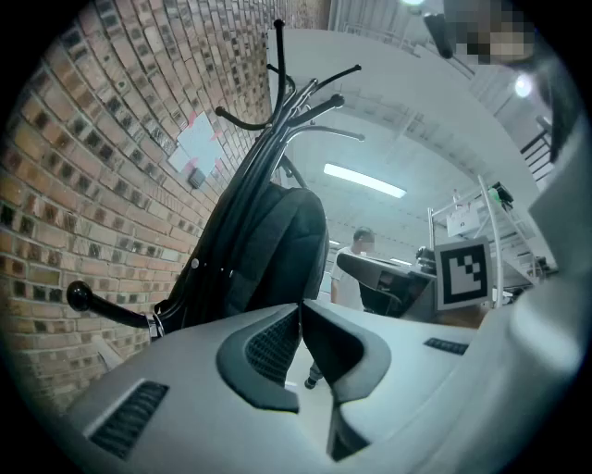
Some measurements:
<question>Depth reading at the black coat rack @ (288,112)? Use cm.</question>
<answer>20 centimetres</answer>
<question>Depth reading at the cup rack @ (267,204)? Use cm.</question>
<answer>I'd need a view that shows the cup rack, and this one doesn't.</answer>
